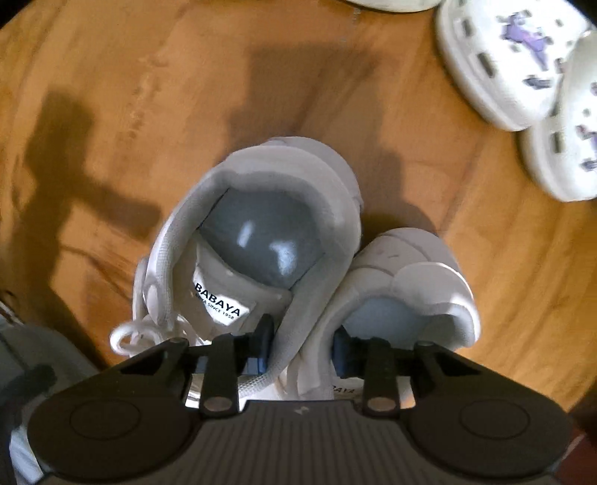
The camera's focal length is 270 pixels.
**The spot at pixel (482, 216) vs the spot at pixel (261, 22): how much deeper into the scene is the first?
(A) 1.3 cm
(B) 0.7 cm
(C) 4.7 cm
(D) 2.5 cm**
C

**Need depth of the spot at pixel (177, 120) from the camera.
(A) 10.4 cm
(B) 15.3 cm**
B

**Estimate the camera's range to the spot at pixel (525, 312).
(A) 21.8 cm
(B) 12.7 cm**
A

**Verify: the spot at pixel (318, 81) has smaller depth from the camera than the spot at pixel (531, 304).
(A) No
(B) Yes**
B

